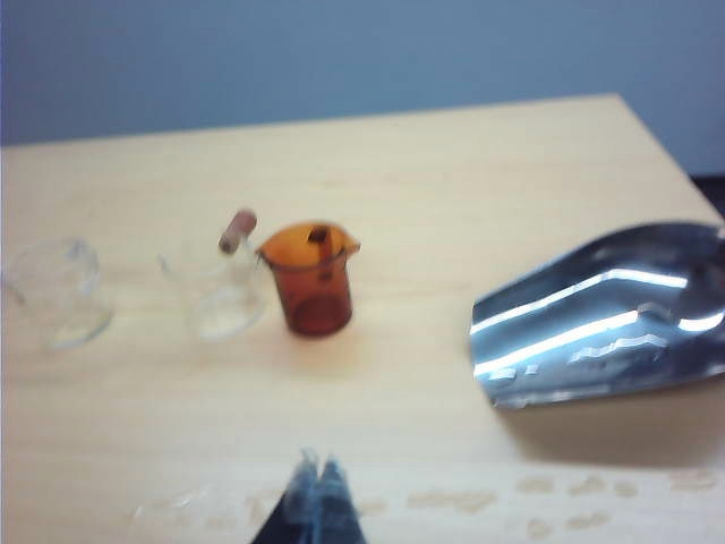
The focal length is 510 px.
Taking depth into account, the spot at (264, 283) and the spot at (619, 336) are 26.2 centimetres apart.
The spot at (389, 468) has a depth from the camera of 27.4 centimetres.
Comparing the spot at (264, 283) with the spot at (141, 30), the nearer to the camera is the spot at (264, 283).
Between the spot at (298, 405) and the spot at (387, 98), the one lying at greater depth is the spot at (387, 98).
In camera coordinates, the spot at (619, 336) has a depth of 30.2 centimetres.
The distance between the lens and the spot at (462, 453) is 27.6 centimetres.
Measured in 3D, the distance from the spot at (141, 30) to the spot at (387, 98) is 32.8 centimetres.
